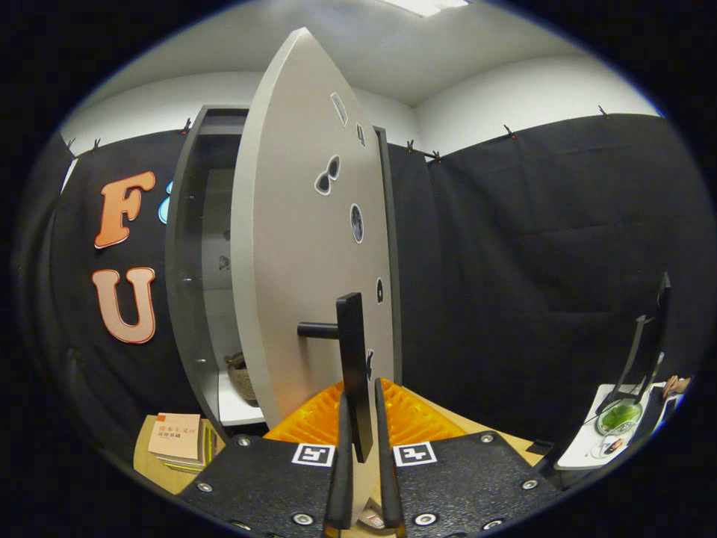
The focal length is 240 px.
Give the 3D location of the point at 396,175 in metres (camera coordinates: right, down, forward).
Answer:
(0.169, -0.483, 1.013)

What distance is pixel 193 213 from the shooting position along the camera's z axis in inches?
14.77

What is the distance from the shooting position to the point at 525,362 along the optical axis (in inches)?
31.66

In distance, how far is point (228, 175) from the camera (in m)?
0.54

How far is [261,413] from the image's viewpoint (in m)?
0.31

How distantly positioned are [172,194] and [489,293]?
1124mm

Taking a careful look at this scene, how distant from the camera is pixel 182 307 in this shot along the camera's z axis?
10.89 inches

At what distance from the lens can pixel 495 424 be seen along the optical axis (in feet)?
2.76

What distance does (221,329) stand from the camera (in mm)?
508

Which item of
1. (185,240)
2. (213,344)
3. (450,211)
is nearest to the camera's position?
(185,240)

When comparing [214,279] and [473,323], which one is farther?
[473,323]

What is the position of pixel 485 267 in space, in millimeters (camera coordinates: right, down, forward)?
(559, -14, 982)

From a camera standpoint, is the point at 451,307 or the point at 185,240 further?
the point at 451,307

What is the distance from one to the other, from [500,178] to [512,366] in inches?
38.22

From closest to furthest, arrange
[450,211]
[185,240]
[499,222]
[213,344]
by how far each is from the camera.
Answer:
[185,240]
[213,344]
[499,222]
[450,211]

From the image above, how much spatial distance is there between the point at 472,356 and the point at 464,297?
13.21 inches

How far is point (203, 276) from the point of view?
1.635 feet

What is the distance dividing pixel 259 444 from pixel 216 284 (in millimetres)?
545

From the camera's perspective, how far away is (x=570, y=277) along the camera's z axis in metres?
0.68

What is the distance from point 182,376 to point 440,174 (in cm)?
147.1

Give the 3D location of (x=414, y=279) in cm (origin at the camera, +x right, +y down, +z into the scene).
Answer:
(23.3, 4.7, 100.5)

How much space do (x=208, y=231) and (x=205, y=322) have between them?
0.25 metres
